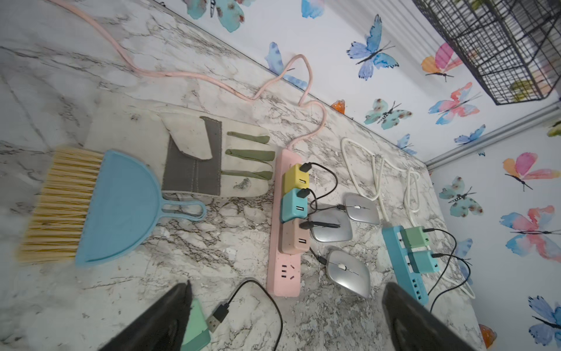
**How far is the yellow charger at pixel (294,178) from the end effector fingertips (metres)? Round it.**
0.21

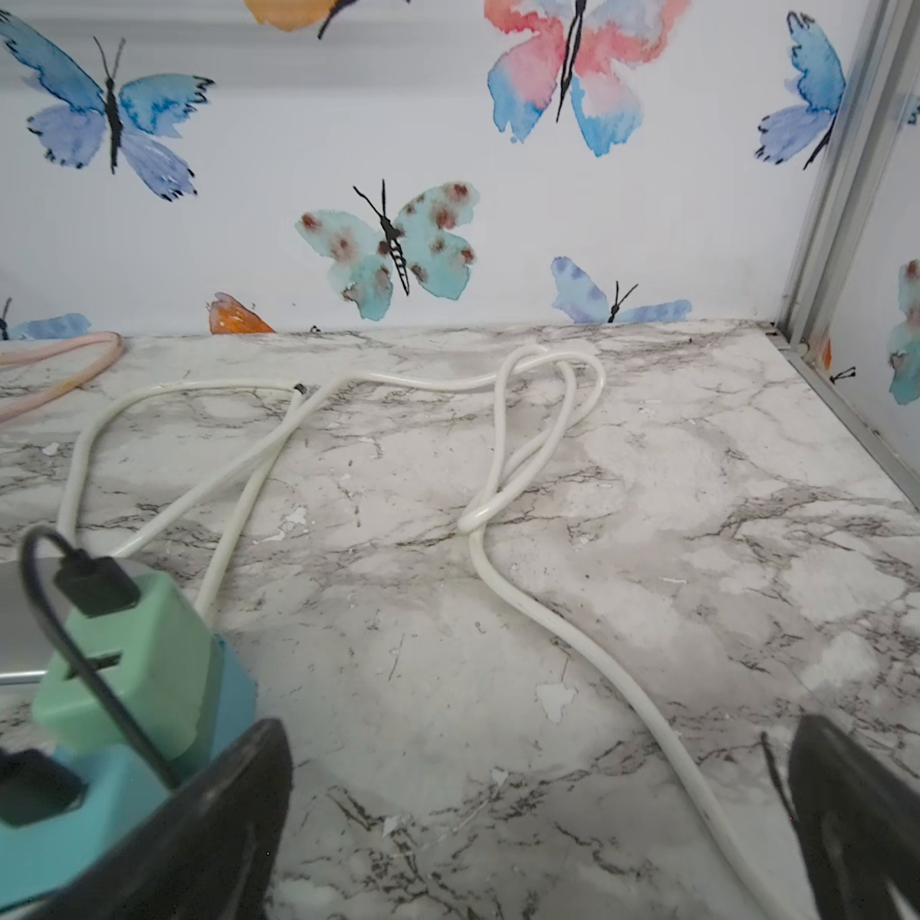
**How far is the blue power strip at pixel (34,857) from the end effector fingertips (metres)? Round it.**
0.11

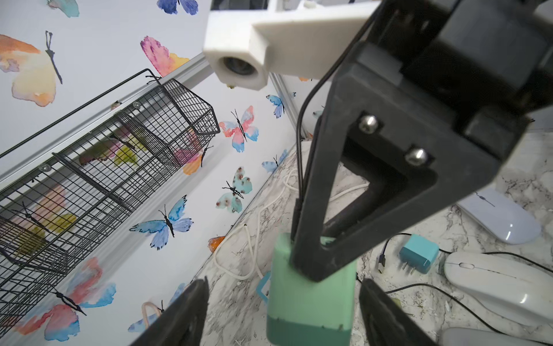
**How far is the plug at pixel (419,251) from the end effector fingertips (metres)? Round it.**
0.32

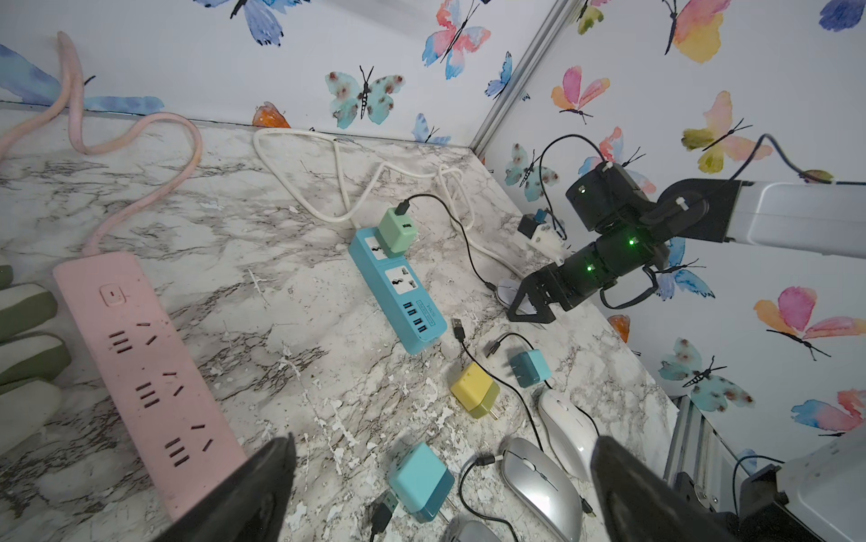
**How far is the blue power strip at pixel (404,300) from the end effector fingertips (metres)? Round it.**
0.27

